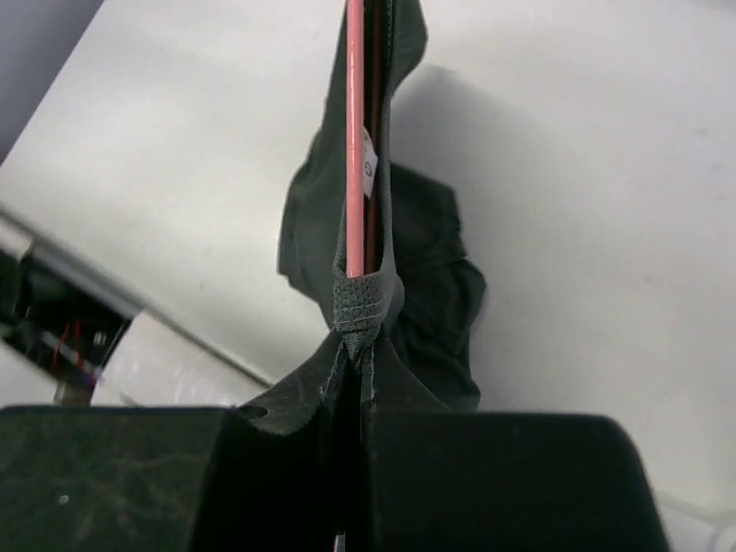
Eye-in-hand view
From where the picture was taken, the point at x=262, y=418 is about 7.1cm away.
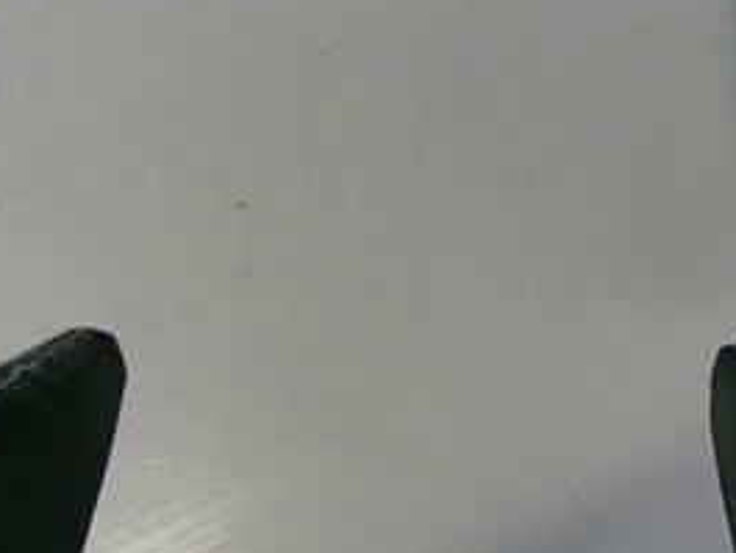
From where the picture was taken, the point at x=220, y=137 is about 37.5cm away.
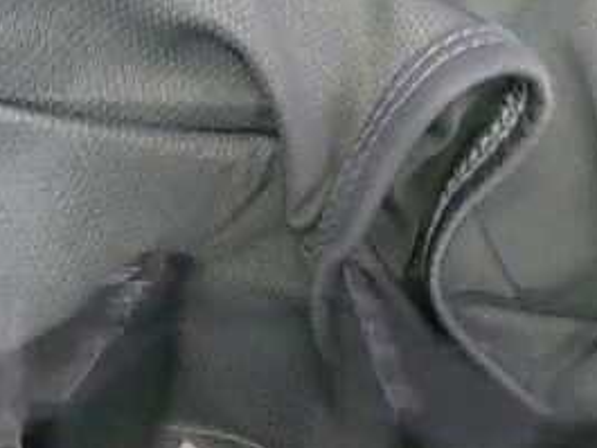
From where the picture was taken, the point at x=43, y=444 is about 8.0cm away.
